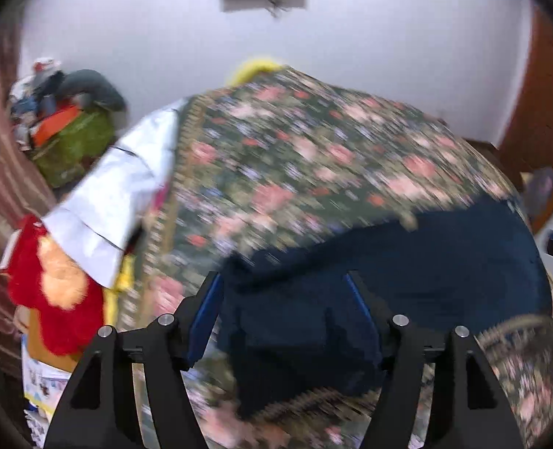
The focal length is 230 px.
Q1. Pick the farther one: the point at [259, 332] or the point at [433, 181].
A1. Measured from the camera, the farther of the point at [259, 332] and the point at [433, 181] is the point at [433, 181].

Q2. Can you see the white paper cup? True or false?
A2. false

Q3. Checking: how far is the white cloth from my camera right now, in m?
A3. In camera coordinates, the white cloth has a depth of 0.370 metres.

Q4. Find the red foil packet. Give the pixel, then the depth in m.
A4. There isn't a red foil packet in this view.

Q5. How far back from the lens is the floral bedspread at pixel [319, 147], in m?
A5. The floral bedspread at pixel [319, 147] is at a depth of 0.417 metres.

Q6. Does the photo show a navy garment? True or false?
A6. true

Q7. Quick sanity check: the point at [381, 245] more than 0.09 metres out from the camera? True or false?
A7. true

